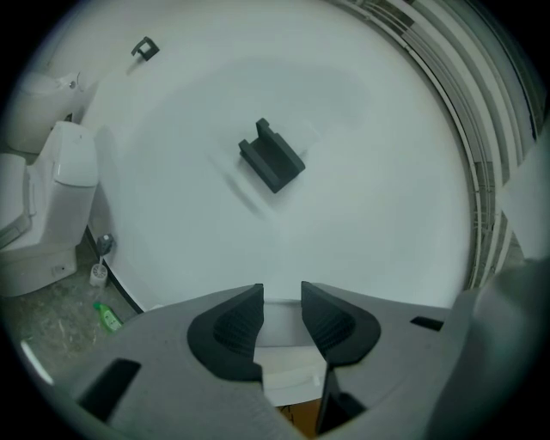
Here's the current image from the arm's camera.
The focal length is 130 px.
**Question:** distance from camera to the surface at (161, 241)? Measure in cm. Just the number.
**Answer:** 37.7

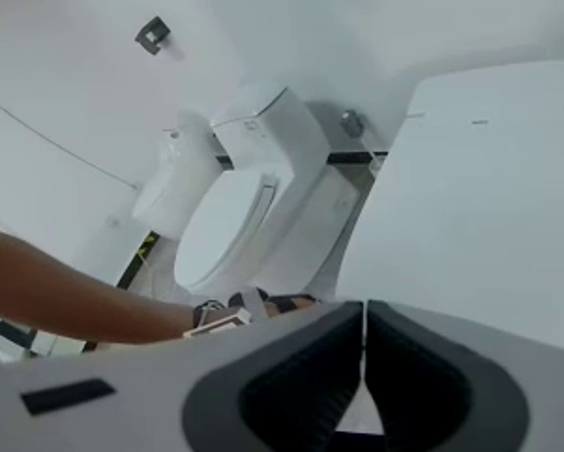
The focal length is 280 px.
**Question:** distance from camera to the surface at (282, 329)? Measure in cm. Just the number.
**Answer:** 9.4

